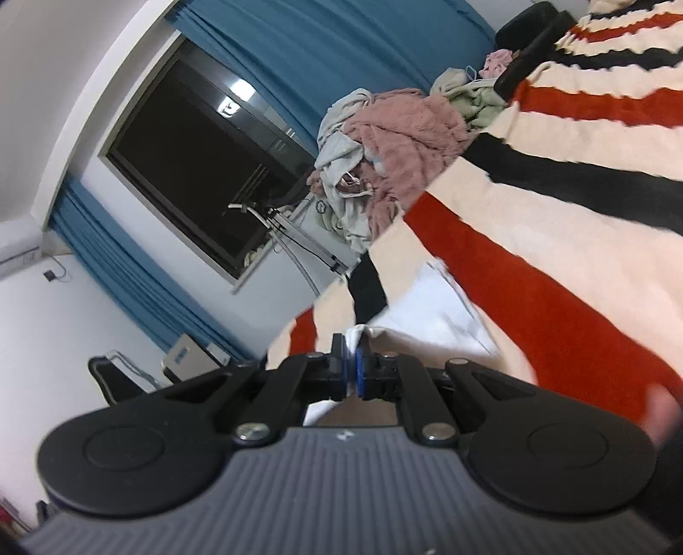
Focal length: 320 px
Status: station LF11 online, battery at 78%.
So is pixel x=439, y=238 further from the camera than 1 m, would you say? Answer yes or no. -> no
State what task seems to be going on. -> Picking up or folding a white cloth
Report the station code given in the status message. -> LF11
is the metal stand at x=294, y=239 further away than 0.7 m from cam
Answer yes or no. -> yes
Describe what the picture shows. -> A tilted view of a room shows a black gripper holding a white cloth over a striped red, black and cream cover, with a pile of clothes, a dark window and blue curtains behind.
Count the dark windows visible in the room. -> There is one dark window.
